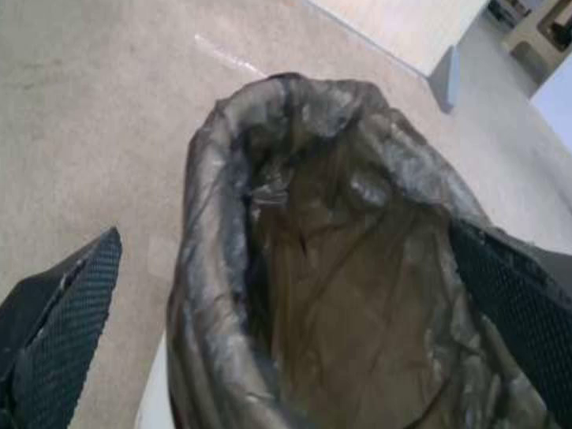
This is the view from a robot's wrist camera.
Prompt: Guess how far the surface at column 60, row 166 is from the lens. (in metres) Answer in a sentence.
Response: The estimated depth of the surface at column 60, row 166 from the camera is 0.474 metres.

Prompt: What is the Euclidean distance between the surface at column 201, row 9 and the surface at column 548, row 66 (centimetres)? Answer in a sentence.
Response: The surface at column 201, row 9 and the surface at column 548, row 66 are 212.2 centimetres apart.

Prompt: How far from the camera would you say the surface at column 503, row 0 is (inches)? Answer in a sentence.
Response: The surface at column 503, row 0 lies at roughly 132.6 inches from the camera.

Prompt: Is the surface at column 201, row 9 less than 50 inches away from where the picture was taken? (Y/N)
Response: Y

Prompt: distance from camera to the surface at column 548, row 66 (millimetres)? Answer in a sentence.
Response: From where the picture was taken, the surface at column 548, row 66 is about 2229 millimetres away.

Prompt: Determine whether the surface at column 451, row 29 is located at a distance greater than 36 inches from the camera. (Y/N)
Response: Y

